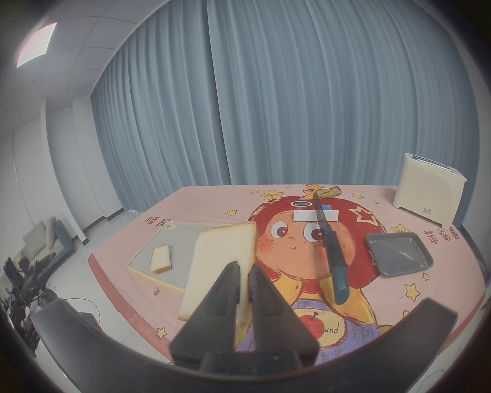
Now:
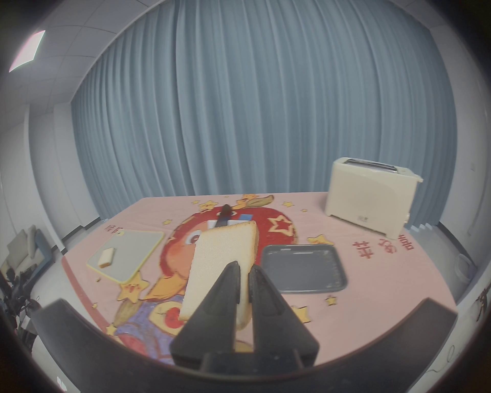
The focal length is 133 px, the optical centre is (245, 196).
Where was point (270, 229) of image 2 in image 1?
[357, 220]
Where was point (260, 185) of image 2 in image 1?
[301, 177]
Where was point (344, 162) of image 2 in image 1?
[412, 157]
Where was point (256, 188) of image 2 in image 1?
[297, 181]
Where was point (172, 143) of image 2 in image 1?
[208, 132]
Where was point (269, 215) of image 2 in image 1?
[348, 206]
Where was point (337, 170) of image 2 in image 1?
[410, 165]
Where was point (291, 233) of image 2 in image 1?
[377, 223]
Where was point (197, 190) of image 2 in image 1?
[233, 181]
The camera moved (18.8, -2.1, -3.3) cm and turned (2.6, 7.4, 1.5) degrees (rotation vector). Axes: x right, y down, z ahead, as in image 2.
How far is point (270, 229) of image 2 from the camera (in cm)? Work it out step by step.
In image 1: (357, 220)
Lens distortion: too large to triangulate
Depth by eye ≈ 34.7 cm
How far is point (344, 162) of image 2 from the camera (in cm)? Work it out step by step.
In image 1: (412, 157)
Lens distortion: too large to triangulate
Depth by eye ≈ 30.4 cm
